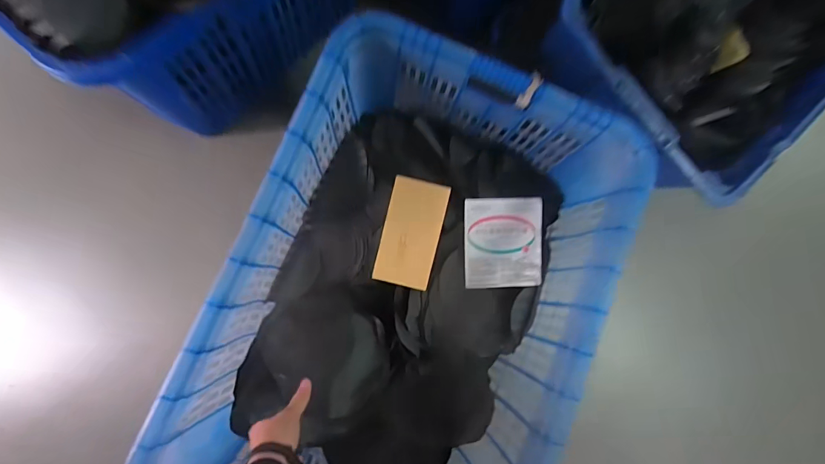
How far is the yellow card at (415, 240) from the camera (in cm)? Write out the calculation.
Edges: (425, 180), (400, 286)
Physical size ≈ 19.4 cm
Size in pixels = √((425 − 400)² + (286 − 180)²) = 109 px
Focal length ≈ 440 px
Distance = focal length × physical size ÷ size in pixels = 440 × 19.4 ÷ 109 = 78.3 cm
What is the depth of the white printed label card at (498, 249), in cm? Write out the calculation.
Edges: (503, 198), (503, 288)
Physical size ≈ 16.3 cm
Size in pixels = 288 − 198 = 90 px
Distance = focal length × physical size ÷ size in pixels = 440 × 16.3 ÷ 90 = 79.7 cm
